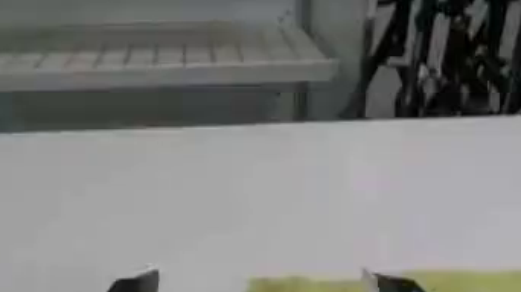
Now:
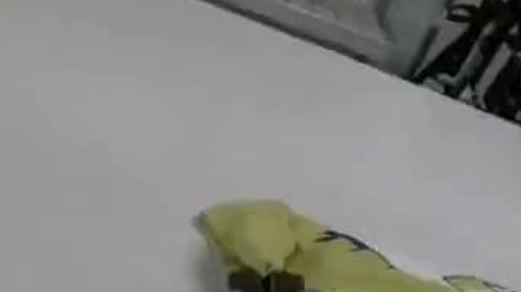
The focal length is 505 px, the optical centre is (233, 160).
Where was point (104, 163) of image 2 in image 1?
out of view
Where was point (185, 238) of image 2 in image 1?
out of view
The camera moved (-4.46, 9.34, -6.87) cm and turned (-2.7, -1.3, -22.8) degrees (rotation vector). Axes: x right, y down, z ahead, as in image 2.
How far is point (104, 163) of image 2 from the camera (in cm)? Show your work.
In image 1: out of view, so can't triangulate
Depth by eye ≈ 26.4 cm
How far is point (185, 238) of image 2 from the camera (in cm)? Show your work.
In image 1: out of view, so can't triangulate
Depth by eye ≈ 23.6 cm
